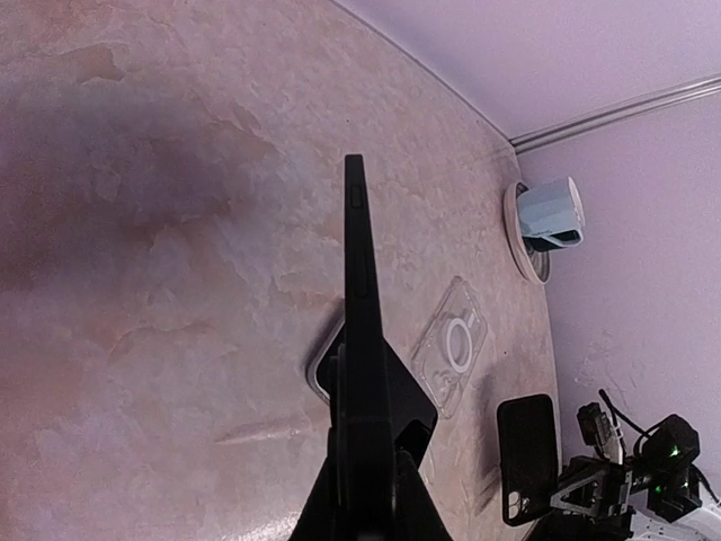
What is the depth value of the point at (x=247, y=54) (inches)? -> 10.4 in.
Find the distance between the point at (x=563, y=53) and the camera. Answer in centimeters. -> 52.1 cm.
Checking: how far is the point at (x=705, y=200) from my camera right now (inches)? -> 22.6 in.
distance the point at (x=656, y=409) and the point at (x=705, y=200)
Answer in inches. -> 17.0 in.
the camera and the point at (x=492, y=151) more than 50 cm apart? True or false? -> True.
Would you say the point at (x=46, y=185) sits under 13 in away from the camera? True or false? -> True.
